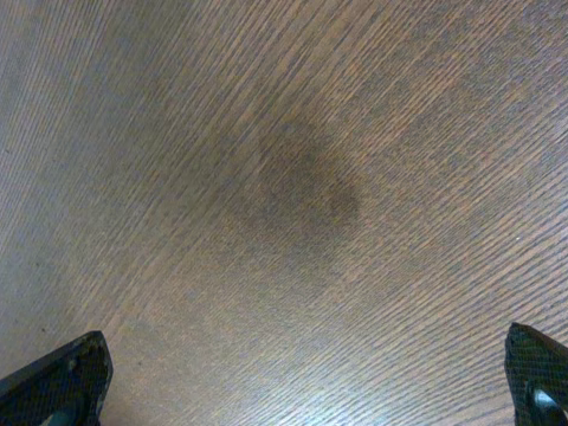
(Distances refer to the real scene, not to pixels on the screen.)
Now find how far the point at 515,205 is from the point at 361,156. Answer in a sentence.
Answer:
Measured in 3D, the distance from the point at 361,156 to the point at 515,205 is 0.062 metres.
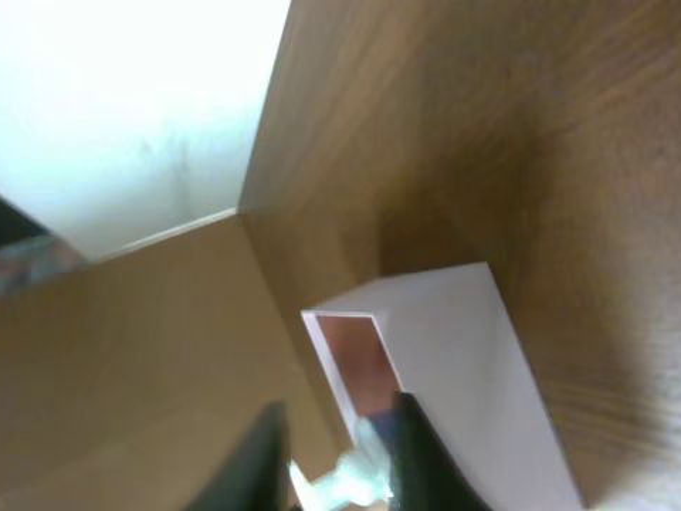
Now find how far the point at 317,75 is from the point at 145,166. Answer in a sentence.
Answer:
Measured in 3D, the distance from the point at 145,166 to the point at 317,75 is 0.361 metres.
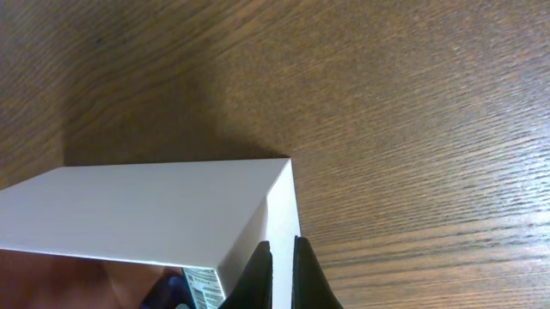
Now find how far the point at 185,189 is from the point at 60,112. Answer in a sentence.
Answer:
Measured in 3D, the distance from the point at 60,112 to the point at 185,189 is 0.138 metres.
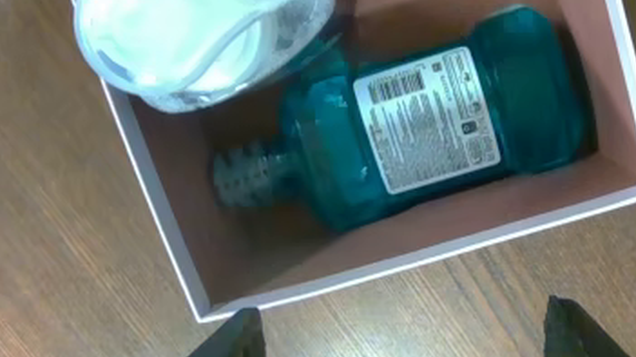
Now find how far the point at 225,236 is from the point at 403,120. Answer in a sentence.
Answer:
Measured in 3D, the distance from the point at 403,120 to the point at 225,236 is 0.101 metres.
